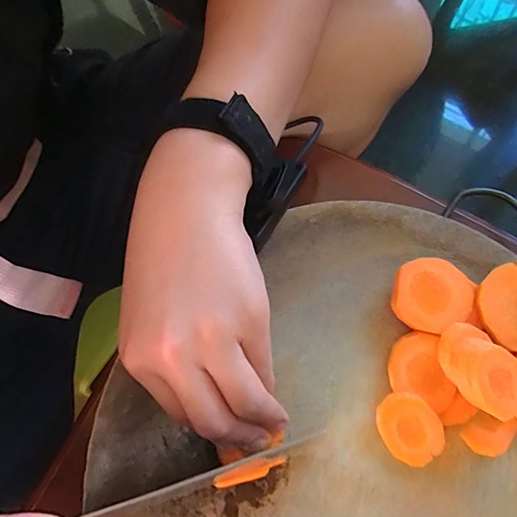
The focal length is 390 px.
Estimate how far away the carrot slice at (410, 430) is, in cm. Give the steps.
Endpoints: (384, 398), (433, 459)
Physical size ≈ 4.8 cm
Size in the image = √((433 - 384)² + (459 - 398)²) = 78 px
Distance from the camera = focal length · physical size / size in the image = 390 · 4.8 / 78 = 24.0 cm
